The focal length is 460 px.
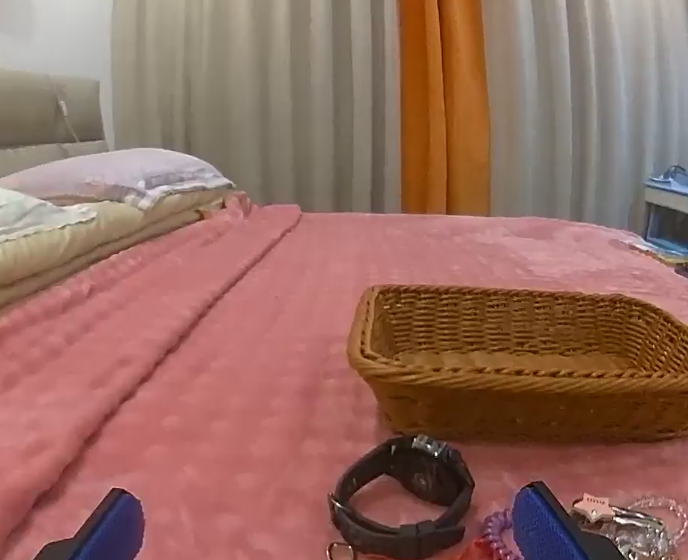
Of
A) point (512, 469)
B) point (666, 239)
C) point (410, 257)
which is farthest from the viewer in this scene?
point (666, 239)

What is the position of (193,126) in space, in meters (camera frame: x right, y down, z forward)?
(-0.697, -0.753, 2.030)

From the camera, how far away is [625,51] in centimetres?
180.3

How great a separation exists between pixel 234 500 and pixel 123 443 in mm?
103

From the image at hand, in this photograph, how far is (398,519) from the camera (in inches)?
8.37

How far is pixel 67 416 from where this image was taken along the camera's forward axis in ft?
0.907

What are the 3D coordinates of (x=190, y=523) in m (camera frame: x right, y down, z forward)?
(-0.080, 0.124, 0.204)

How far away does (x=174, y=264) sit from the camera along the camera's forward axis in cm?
73.2

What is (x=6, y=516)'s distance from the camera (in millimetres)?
174

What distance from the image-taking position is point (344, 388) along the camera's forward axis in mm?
354

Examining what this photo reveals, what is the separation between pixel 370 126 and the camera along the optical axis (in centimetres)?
196.4

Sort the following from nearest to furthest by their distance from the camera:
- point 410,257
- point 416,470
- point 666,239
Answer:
1. point 416,470
2. point 410,257
3. point 666,239

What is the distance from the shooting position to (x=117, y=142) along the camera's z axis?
206.5cm

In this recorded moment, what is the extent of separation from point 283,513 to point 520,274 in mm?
597

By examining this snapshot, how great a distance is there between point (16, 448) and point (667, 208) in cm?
260.7

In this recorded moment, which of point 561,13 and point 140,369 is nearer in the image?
point 140,369

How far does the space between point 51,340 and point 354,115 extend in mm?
1771

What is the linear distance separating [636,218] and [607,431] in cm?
222.0

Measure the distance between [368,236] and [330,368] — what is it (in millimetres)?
687

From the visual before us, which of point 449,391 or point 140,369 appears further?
point 140,369

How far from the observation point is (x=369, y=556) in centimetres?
18.8

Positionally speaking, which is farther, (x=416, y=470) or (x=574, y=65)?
(x=574, y=65)

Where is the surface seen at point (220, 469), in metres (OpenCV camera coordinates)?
(-0.074, 0.111, 0.251)
